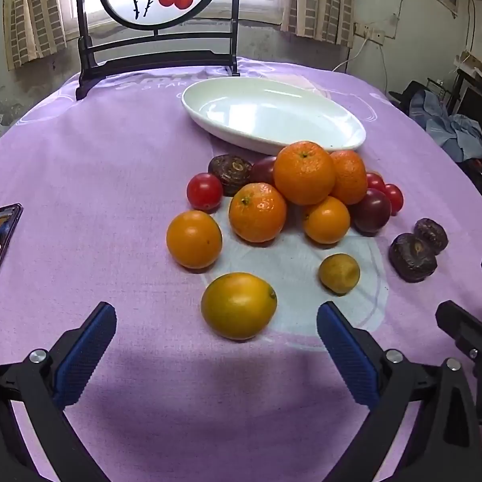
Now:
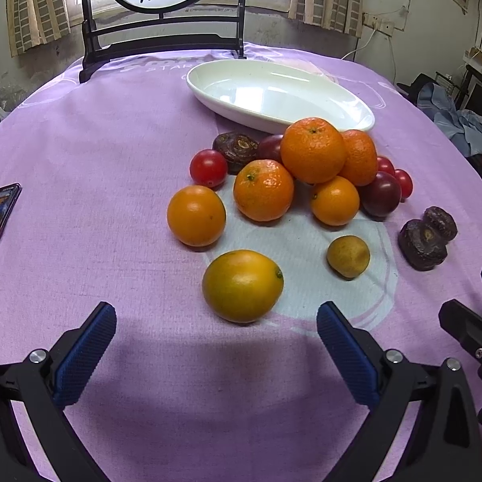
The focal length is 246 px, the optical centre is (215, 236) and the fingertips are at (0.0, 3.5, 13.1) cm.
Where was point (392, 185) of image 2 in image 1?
[382, 202]
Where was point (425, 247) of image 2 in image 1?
[415, 260]
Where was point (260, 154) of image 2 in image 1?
[254, 177]
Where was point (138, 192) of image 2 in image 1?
[137, 216]
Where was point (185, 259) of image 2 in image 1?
[184, 281]
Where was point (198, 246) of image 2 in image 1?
[197, 268]
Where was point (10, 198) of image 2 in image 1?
[12, 218]
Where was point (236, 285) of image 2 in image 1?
[232, 305]
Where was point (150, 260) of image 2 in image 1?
[151, 282]
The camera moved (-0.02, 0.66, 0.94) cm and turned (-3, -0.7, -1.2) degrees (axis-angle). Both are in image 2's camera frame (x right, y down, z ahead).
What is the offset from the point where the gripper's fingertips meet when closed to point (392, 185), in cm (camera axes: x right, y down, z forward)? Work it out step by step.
In image 1: (382, 202)
Lens distortion: too large to triangulate
Depth ≈ 15.9 cm
Right of the camera ≈ 14.4 cm
Down from the camera ≈ -4.1 cm
Offset = (right, down, depth) - fingertips = (14.4, -4.1, 15.9) - (0.0, 3.5, 13.1) = (14.4, -7.6, 2.8) cm
Between the fingers? no
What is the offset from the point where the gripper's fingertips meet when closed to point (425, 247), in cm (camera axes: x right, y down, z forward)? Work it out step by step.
In image 1: (415, 260)
Lens distortion: too large to triangulate
Depth ≈ 14.0 cm
Right of the camera ≈ 16.3 cm
Down from the camera ≈ 0.8 cm
Offset = (right, down, depth) - fingertips = (16.3, 0.8, 14.0) - (0.0, 3.5, 13.1) = (16.3, -2.7, 0.9) cm
Between the fingers? no
